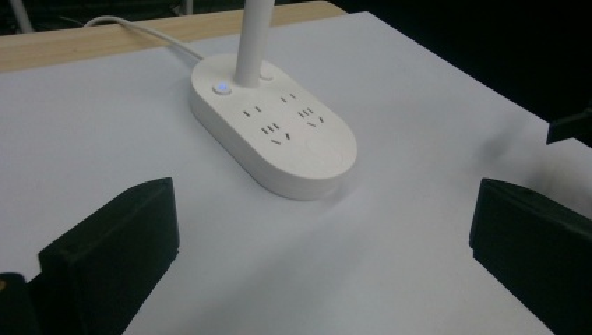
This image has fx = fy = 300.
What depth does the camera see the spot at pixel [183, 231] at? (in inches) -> approx. 8.4 inches
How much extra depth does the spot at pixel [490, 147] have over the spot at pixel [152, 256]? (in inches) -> approx. 12.4 inches
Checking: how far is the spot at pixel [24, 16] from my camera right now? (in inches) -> approx. 53.7 inches
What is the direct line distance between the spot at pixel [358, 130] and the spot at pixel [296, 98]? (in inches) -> approx. 3.5 inches
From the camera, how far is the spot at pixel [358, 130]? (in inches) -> approx. 13.4 inches
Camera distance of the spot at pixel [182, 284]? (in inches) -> approx. 7.5 inches
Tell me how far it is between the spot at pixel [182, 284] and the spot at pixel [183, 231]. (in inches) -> approx. 1.5 inches
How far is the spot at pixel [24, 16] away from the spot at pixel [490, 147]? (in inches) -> approx. 74.4 inches
